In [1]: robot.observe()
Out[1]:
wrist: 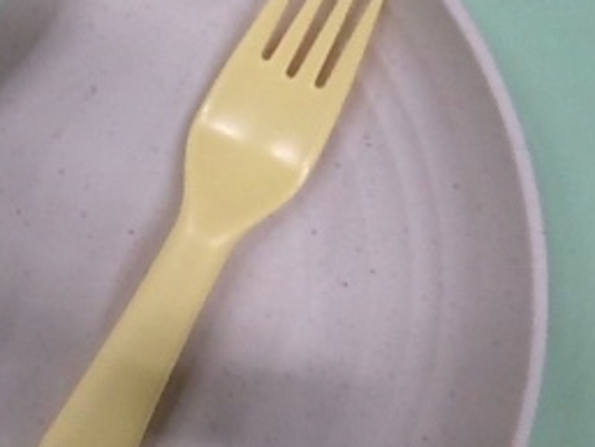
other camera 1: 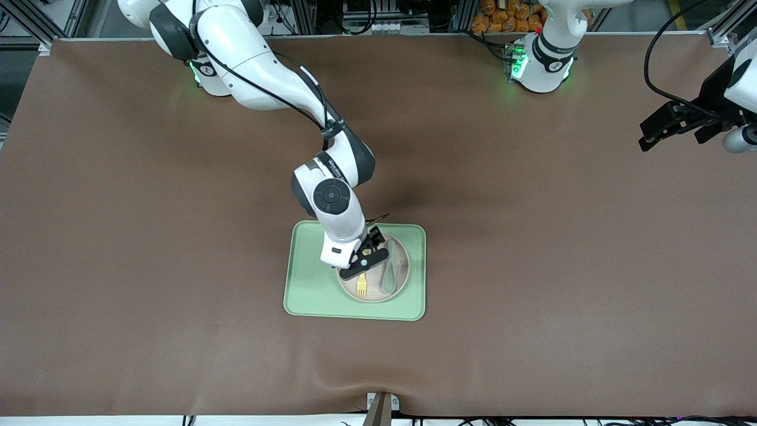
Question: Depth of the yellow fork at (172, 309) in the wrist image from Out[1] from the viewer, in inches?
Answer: Roughly 7.2 inches.

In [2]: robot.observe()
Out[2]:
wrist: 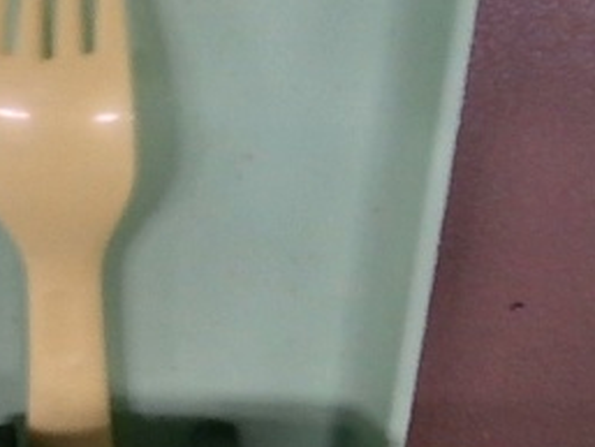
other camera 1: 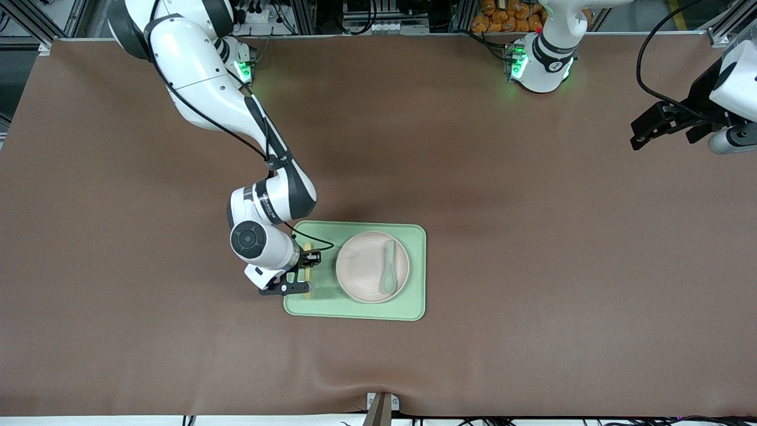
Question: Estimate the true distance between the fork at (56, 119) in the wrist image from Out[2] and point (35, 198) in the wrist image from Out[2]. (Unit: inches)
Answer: Roughly 0.5 inches.

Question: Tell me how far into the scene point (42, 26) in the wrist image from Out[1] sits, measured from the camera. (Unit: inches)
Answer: Roughly 7.1 inches.

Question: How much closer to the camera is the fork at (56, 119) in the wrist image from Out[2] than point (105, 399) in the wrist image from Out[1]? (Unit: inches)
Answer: 2.1 inches.

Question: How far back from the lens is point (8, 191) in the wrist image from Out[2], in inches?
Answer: Roughly 5.2 inches.

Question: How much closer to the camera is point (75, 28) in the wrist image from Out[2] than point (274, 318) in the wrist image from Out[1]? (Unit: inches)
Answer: 2.4 inches.

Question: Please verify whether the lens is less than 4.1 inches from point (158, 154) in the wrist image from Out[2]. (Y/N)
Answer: N.

